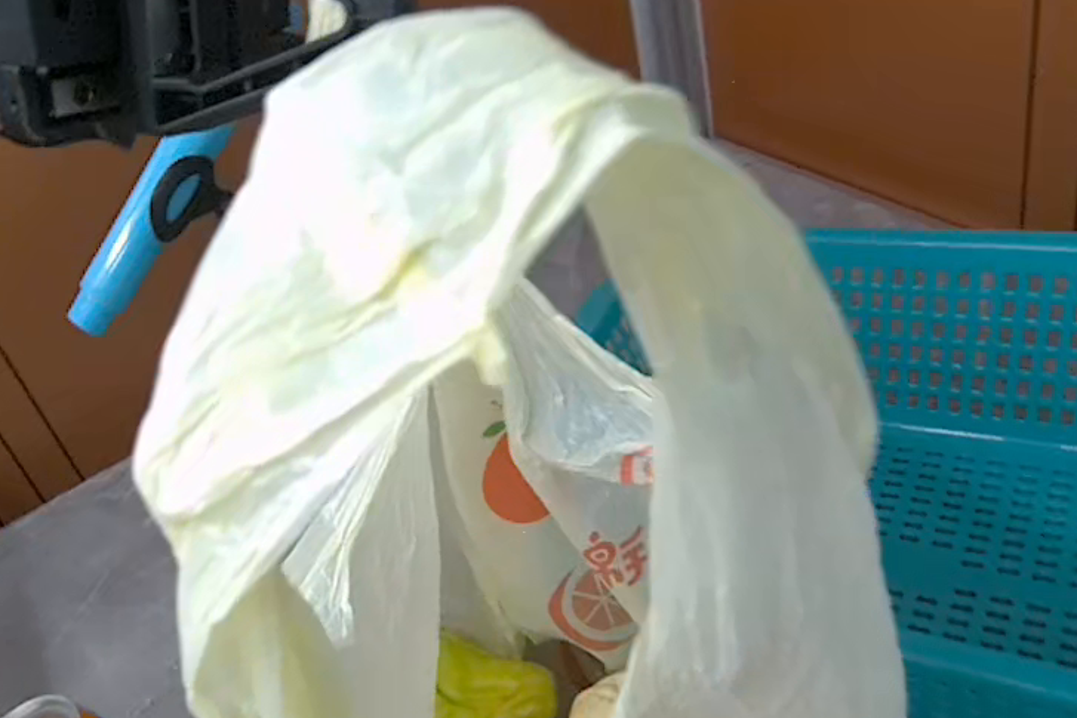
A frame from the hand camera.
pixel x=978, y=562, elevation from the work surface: 0.0 centimetres
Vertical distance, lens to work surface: 42.3 centimetres
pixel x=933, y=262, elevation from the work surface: 9.8 centimetres
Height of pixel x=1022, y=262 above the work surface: 9.9 centimetres
